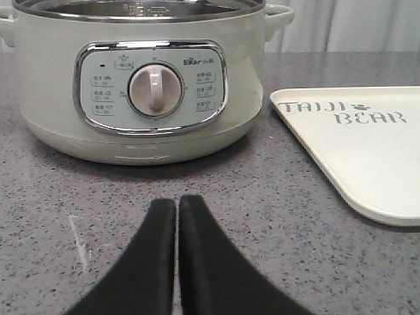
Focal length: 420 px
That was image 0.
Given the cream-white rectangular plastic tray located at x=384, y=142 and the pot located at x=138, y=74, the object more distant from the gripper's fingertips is the cream-white rectangular plastic tray.
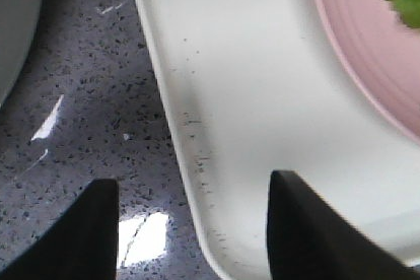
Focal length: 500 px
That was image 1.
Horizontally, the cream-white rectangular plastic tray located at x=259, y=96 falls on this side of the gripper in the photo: right
